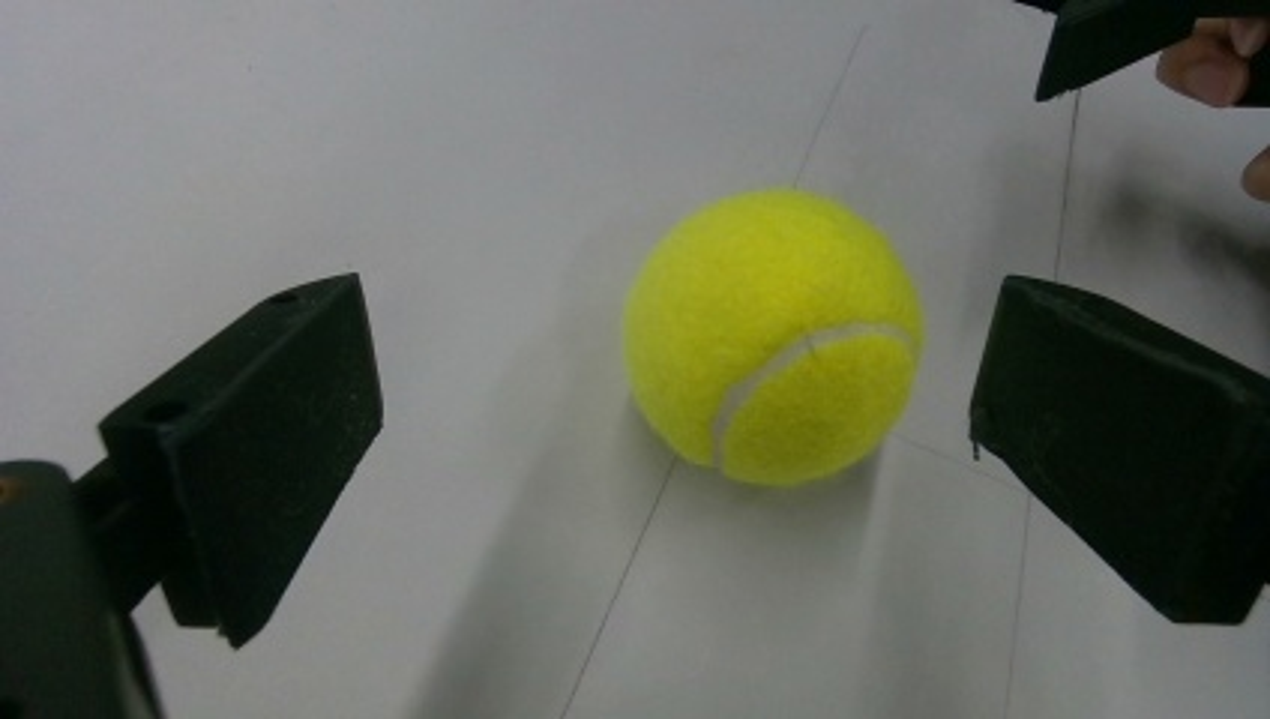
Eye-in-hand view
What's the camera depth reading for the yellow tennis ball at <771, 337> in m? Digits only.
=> 0.120
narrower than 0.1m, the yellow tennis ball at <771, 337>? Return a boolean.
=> True
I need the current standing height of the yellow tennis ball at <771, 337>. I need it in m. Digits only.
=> 0.065
